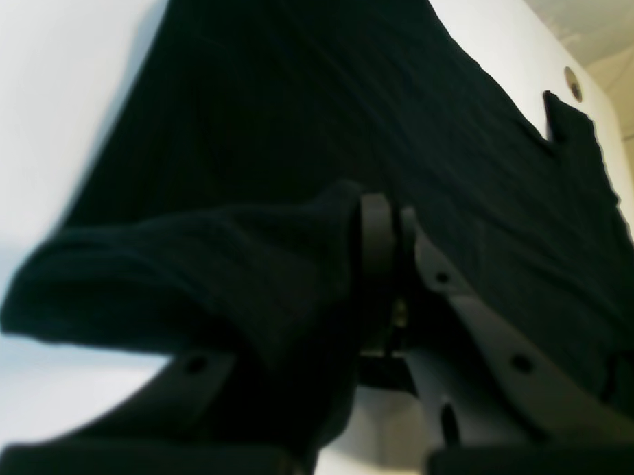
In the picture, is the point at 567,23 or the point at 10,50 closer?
the point at 10,50

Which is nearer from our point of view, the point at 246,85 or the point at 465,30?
the point at 246,85

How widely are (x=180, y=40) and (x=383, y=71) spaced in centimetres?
16.3

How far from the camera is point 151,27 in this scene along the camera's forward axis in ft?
0.692

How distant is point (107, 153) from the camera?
182 millimetres

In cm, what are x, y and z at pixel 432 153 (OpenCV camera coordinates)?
(10.3, -7.4, 32.1)

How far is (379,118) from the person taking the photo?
292 mm

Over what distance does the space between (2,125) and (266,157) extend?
0.381 ft

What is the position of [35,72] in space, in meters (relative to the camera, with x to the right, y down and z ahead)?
(-0.119, -0.071, 0.175)

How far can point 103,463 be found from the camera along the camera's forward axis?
44 mm

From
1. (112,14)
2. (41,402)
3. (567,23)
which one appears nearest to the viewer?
(41,402)

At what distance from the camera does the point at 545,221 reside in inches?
15.87

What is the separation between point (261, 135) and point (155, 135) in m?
0.060

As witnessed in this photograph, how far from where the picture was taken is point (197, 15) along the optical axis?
0.228m

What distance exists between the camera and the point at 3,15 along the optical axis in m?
0.176

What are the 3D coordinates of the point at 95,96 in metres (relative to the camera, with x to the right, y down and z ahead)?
(-0.101, -0.065, 0.186)

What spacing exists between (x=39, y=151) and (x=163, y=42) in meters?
0.088

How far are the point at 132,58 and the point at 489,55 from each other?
0.420 meters

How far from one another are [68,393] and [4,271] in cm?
5.1

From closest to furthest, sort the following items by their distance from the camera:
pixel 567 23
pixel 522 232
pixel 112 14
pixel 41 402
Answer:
pixel 41 402, pixel 112 14, pixel 522 232, pixel 567 23

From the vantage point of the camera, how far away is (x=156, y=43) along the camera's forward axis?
20.9cm

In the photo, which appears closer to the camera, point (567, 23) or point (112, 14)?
point (112, 14)

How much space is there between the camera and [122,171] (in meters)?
0.183
